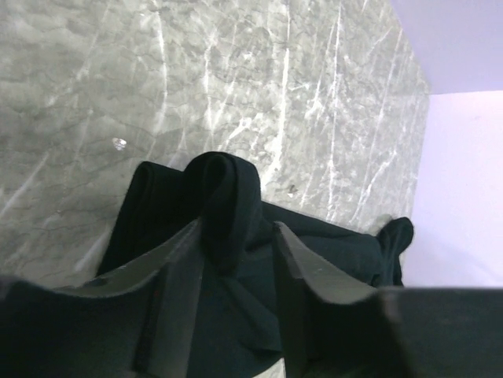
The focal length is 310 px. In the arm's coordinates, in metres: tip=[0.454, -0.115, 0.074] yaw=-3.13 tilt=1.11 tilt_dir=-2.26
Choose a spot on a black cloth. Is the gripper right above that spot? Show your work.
Black cloth: pixel (236, 342)
Going straight down, the gripper lands at: (228, 225)
Error right in the image ≈ 0.053 m
Error up in the image ≈ -0.107 m
Image right, in the arm's axes = (cos(yaw), sin(yaw)) = (cos(-3.13), sin(-3.13)) = (-1.000, -0.012)
Image up, in the arm's axes = (-sin(yaw), cos(yaw)) = (0.012, -1.000)
Move = error right · image right + error up · image up = 0.053 · (-1.000, -0.012) + (-0.107) · (0.012, -1.000) = (-0.054, 0.106) m
New position = tip + move = (0.454, -0.115) + (-0.054, 0.106) = (0.400, -0.009) m
Distance to move = √((-0.054)² + 0.106²) = 0.119 m
Lined up (within 0.02 m)? 0.119 ≥ 0.02, so no
